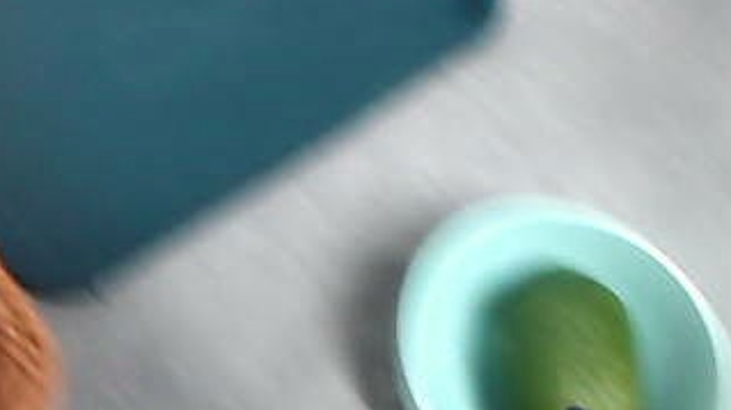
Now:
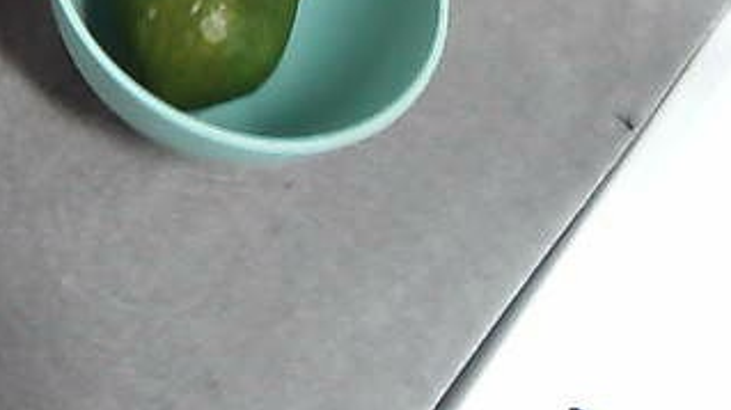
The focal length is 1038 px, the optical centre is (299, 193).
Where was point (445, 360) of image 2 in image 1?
out of view
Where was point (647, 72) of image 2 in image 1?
out of view
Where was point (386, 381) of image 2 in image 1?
out of view
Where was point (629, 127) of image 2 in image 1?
out of view
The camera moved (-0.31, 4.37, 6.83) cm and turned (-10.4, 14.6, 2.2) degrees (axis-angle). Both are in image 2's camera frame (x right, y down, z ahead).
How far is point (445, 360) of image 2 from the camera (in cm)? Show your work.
Match in image 1: out of view, so can't triangulate
Depth by eye ≈ 35.3 cm
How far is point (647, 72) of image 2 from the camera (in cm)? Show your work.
Match in image 1: out of view, so can't triangulate
Depth by eye ≈ 43.5 cm
